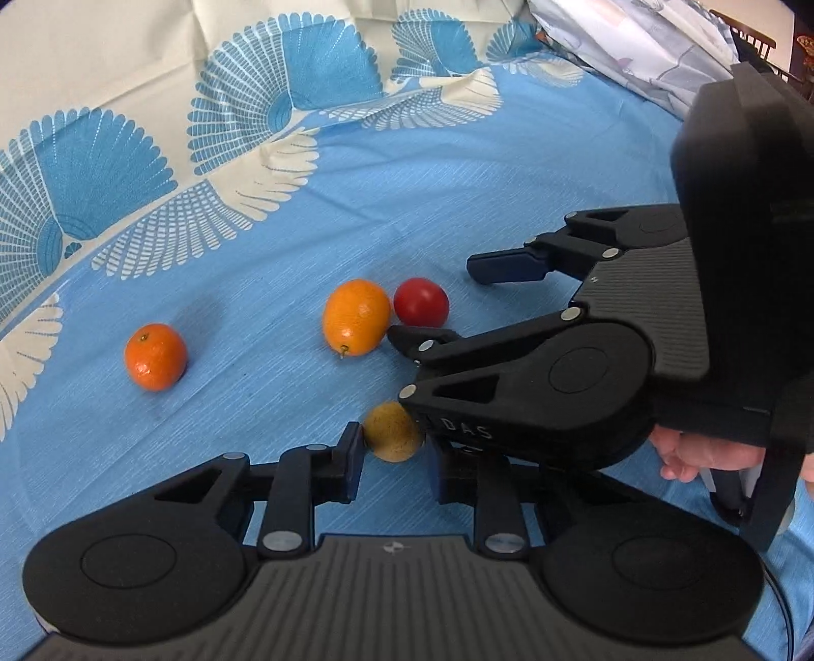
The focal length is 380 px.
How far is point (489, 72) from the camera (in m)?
0.428
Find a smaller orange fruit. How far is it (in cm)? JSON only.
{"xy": [156, 350], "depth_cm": 17.4}
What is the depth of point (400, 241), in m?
0.240
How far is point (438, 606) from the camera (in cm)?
4.6
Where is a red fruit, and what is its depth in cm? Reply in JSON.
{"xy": [419, 301], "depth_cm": 18.3}
